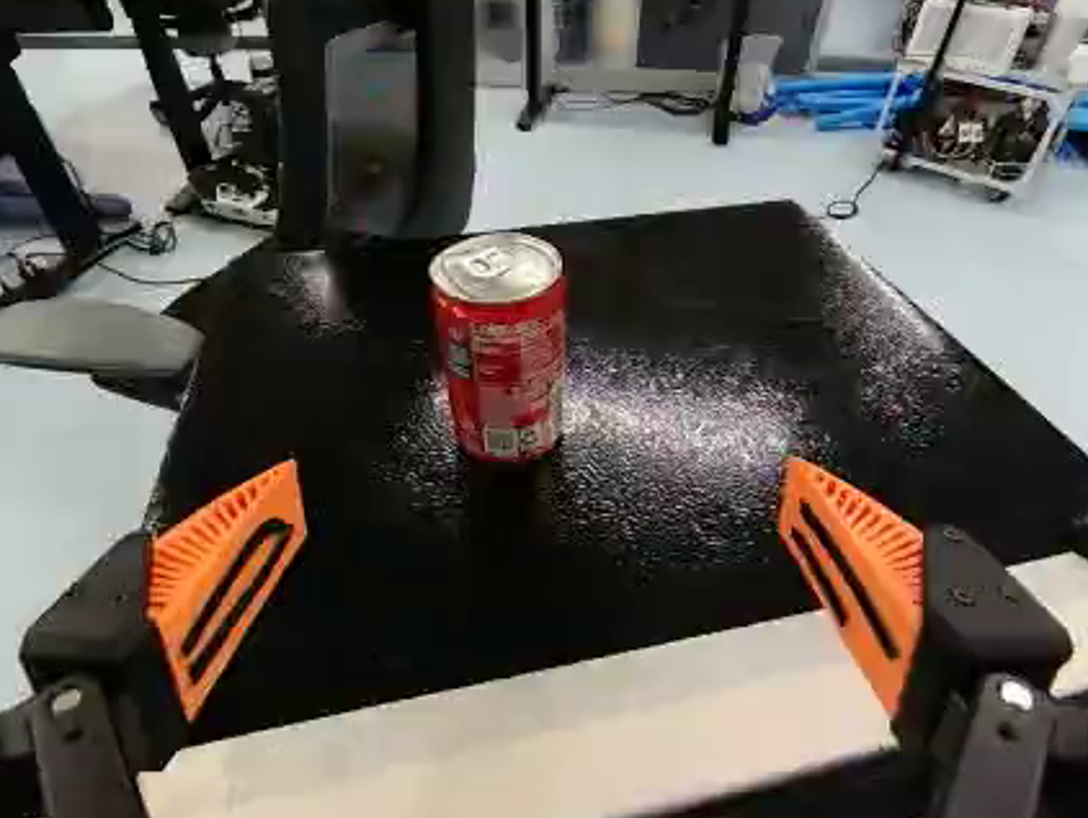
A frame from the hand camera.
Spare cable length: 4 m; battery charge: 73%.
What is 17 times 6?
17 times 6 is 102.
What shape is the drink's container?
A cylinder.
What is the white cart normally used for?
It is normally used for holding things and wheeling them around.
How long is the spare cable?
4 m.
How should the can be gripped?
Grip it gently around its sides and keep it upright, so it doesn't dent or spill.
Edge to edge, how wide is the red drink can @ (x=501, y=349)?
5.5 cm.
